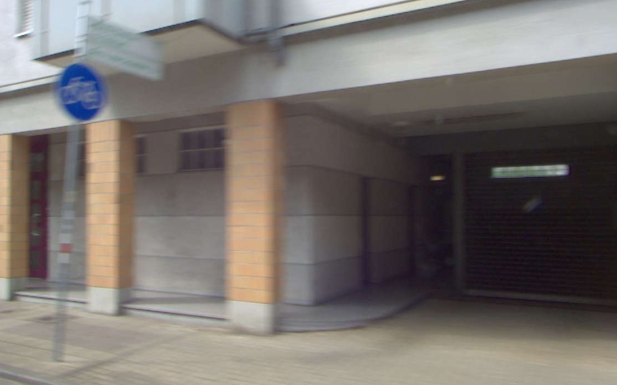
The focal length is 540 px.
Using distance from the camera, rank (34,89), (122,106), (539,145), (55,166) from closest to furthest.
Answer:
(122,106) < (34,89) < (55,166) < (539,145)

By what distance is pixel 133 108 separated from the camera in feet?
25.1

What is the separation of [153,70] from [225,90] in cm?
111

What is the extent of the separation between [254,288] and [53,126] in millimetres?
4470

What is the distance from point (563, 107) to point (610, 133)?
285 cm

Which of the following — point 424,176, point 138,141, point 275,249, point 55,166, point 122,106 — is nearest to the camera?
point 275,249

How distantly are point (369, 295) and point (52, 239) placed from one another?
20.3 feet

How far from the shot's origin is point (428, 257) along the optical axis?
46.3 feet

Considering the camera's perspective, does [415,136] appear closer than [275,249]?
No

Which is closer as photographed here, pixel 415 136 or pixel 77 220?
pixel 77 220

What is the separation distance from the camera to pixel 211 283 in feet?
28.0

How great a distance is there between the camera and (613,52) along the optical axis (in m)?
5.25

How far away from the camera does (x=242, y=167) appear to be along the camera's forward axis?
6821 mm

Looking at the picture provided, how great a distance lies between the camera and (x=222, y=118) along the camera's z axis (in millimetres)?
8532

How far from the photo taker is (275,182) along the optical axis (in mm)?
6753

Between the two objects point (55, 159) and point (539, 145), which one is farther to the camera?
point (539, 145)

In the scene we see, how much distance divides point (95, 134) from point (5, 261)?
2974mm

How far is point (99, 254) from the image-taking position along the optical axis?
7.84 metres

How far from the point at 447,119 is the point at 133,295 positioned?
5.88m

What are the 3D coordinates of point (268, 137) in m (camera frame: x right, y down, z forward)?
(-0.51, -0.66, 6.68)

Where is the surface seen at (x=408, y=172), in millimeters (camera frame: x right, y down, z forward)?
(2192, -435, 12586)

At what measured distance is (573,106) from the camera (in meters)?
8.77

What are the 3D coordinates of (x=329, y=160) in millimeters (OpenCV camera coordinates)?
(299, -476, 8496)
